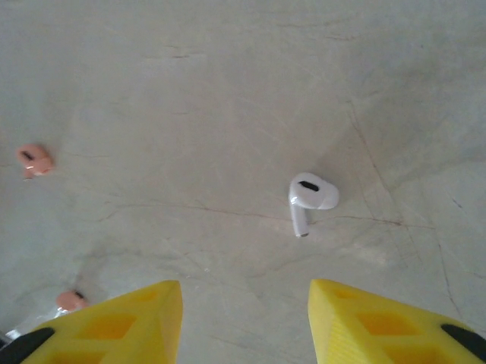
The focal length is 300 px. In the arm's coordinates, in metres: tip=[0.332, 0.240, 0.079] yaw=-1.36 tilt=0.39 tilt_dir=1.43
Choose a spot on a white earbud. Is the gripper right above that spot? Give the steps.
White earbud: at (310, 196)
Where the gripper would land: (288, 215)
Offset right in the image ~ 0.011 m
Offset up in the image ~ 0.016 m
Image right, in the arm's axes = (cos(yaw), sin(yaw)) = (cos(-1.36), sin(-1.36)) = (0.209, -0.978)
Image up, in the arm's axes = (-sin(yaw), cos(yaw)) = (0.978, 0.209)
Move = offset right * image right + offset up * image up = 0.011 * (0.209, -0.978) + 0.016 * (0.978, 0.209) = (0.018, -0.007) m
New position = tip + move = (0.332, 0.240) + (0.018, -0.007) = (0.350, 0.233) m
Distance to move = sqrt(0.018**2 + (-0.007)**2) = 0.019 m
Lined up (within 0.02 m)? 0.019 < 0.02, so yes
